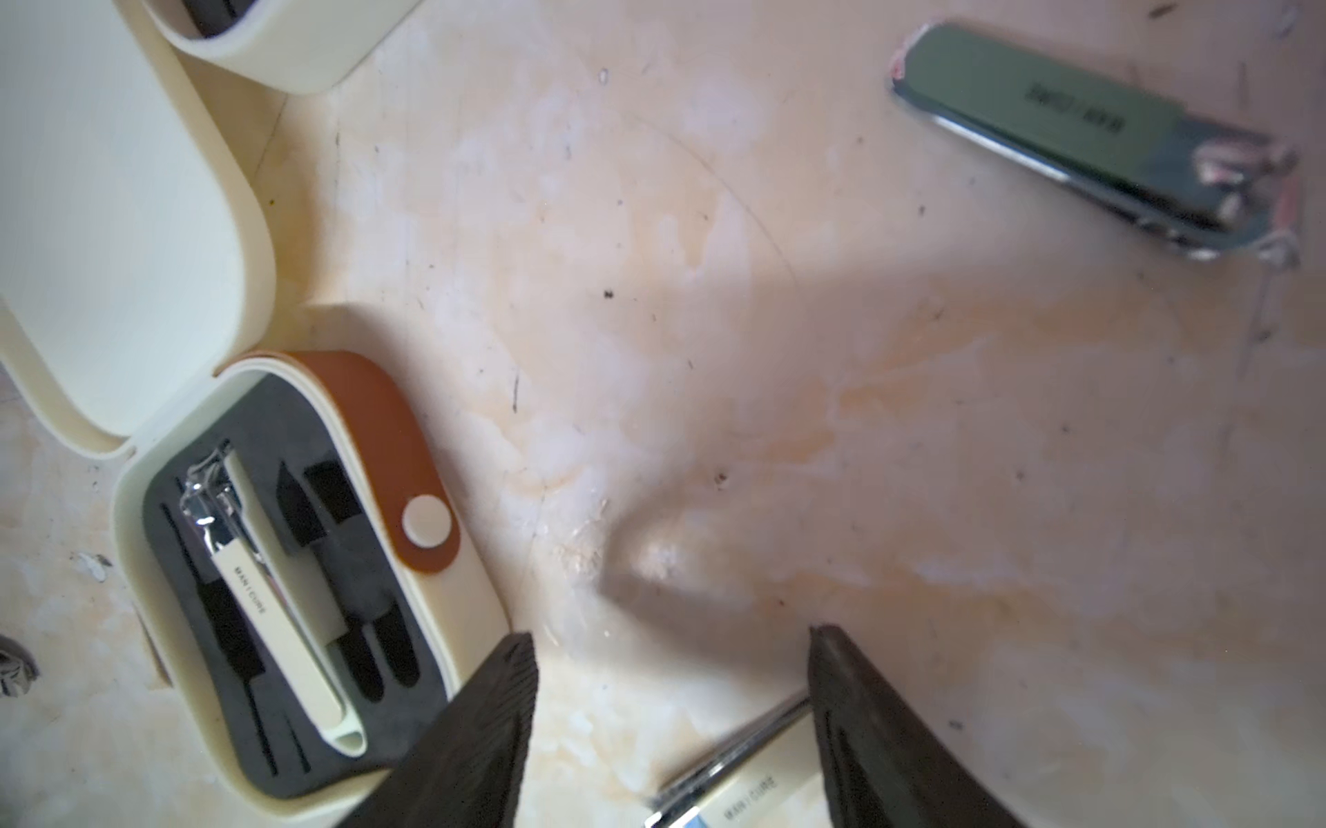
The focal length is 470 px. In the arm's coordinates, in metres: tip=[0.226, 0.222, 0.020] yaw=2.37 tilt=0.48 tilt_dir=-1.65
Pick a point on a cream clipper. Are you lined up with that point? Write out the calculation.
Cream clipper: pixel (747, 774)
Spot straight below the gripper: (685, 635)
Error right in the image ≈ 0.015 m
Error up in the image ≈ -0.030 m
Image right, in the arm's axes = (cos(yaw), sin(yaw)) = (cos(2.37), sin(2.37)) = (-0.717, 0.697)
Image up, in the arm's axes = (-sin(yaw), cos(yaw)) = (-0.697, -0.717)
Move = error right × image right + error up × image up = 0.015 × (-0.717, 0.697) + (-0.030) × (-0.697, -0.717) = (0.010, 0.032) m
New position = tip + move = (0.226, 0.222) + (0.010, 0.032) = (0.236, 0.254) m
Distance to move = √(0.010² + 0.032²) = 0.034 m
Lined up (within 0.02 m)? 0.034 ≥ 0.02, so no
